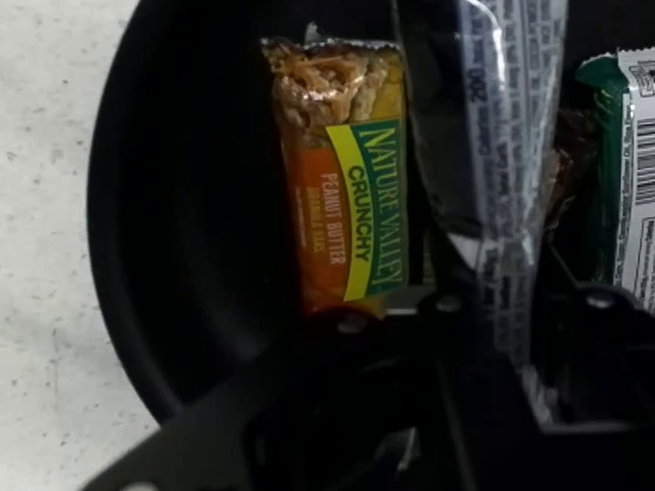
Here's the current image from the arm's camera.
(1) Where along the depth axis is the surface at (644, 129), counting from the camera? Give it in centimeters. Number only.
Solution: 23.6
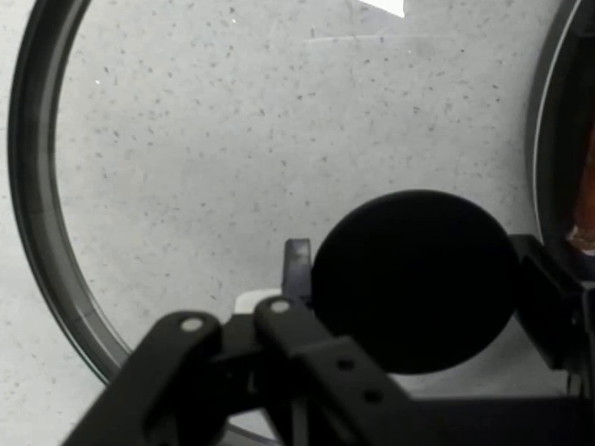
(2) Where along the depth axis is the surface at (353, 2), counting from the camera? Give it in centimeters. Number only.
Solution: 25.6
